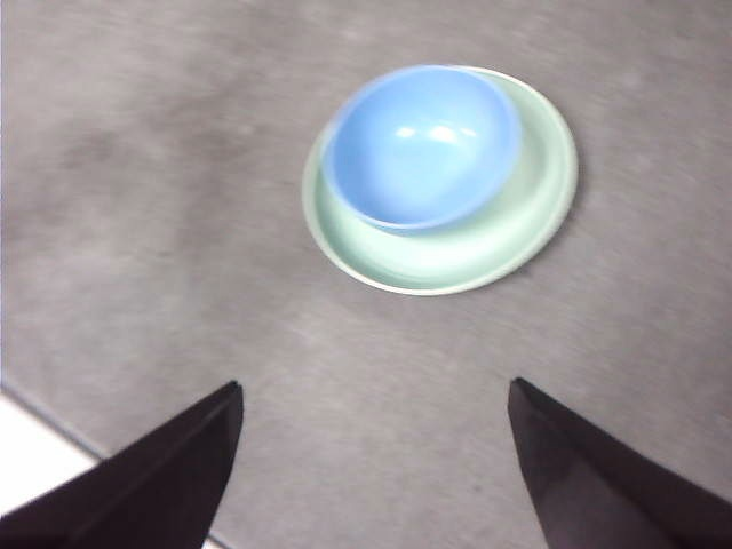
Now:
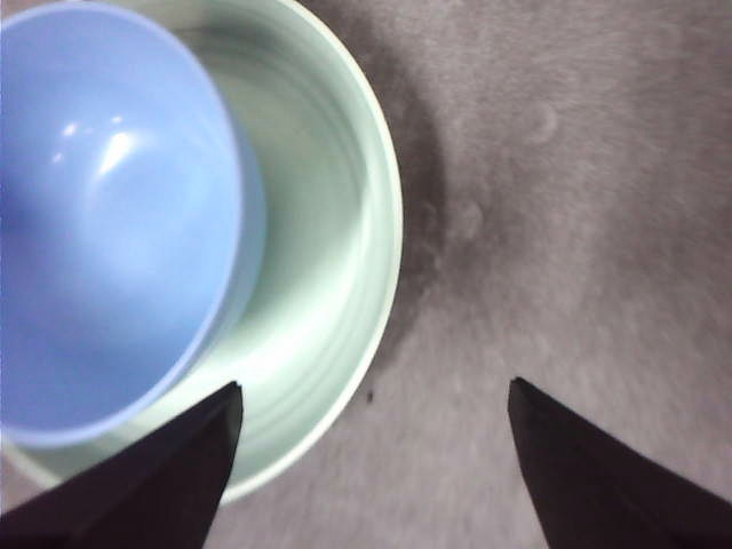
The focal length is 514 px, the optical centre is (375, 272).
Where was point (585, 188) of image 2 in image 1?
[656, 192]
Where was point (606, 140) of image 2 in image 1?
[669, 173]
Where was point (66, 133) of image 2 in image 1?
[395, 124]
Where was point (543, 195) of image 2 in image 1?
[635, 192]
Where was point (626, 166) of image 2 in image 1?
[677, 185]
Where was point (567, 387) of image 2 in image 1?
[638, 279]
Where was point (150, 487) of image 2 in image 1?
on the gripper
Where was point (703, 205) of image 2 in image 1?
[714, 207]
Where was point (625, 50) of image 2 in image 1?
[681, 137]
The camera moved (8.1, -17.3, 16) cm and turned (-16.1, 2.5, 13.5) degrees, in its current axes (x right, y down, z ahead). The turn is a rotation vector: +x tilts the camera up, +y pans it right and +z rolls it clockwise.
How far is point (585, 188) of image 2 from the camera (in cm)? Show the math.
Match in image 1: (656, 192)
Lens distortion: small
Corrected for the turn = (656, 192) rotated by (16.1, -2.5, -13.5) degrees = (610, -31)
Shift in y = -31 - 188 = -219 px
Pixels from centre = -31 - 272 = -303 px
Depth = (focal length * move down - pixels from centre * move ahead) / shift = (514 * (-17.3) - (-303) * 16) / (-219) = (-8892.2 - (-4848)) / (-219) = -4044.2 / (-219) = 18.5 cm
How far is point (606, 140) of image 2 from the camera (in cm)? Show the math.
Match in image 1: (669, 173)
Lens distortion: small
Corrected for the turn = (669, 173) rotated by (16.1, -2.5, -13.5) degrees = (621, -58)
Shift in y = -58 - 140 = -198 px
Pixels from centre = -58 - 272 = -330 px
Depth = (focal length * move down - pixels from centre * move ahead) / shift = (514 * (-17.3) - (-330) * 16) / (-198) = (-8892.2 - (-5280)) / (-198) = -3612.2 / (-198) = 18.2 cm
